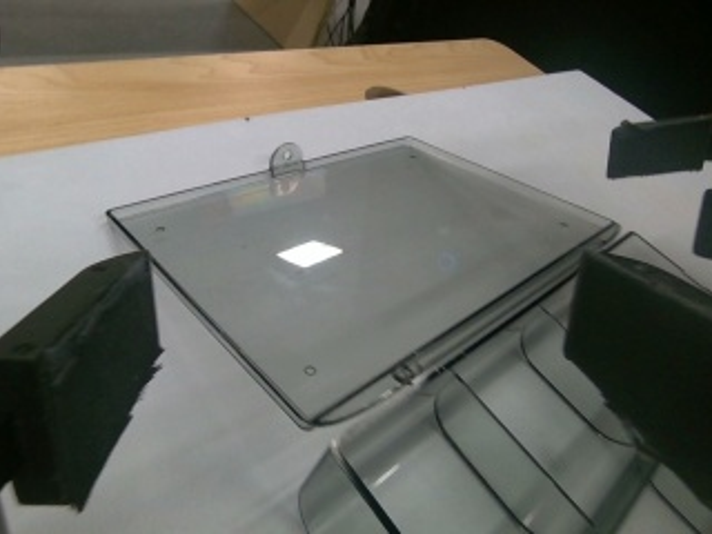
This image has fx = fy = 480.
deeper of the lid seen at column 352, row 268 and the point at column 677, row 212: the point at column 677, row 212
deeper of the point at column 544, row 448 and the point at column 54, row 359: the point at column 544, row 448
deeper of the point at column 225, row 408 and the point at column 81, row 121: the point at column 81, row 121
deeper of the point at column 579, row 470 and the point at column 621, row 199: the point at column 621, row 199
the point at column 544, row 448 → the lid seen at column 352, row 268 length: 4.0 inches
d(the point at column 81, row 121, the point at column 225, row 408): 7.4 inches
